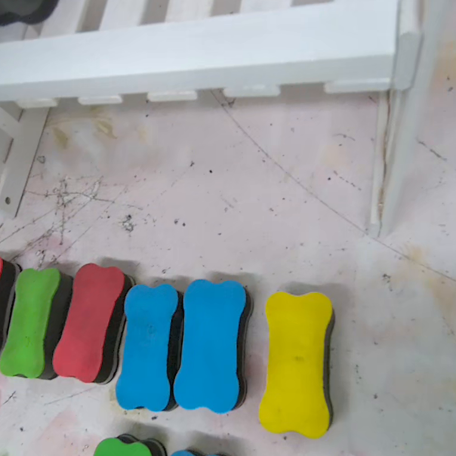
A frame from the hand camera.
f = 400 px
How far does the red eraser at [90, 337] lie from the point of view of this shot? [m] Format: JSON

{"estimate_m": 0.258}

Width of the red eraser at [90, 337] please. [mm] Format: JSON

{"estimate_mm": 39}

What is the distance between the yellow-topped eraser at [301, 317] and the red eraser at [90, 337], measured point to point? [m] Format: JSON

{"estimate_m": 0.135}

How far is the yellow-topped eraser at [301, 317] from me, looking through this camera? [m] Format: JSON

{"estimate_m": 0.220}

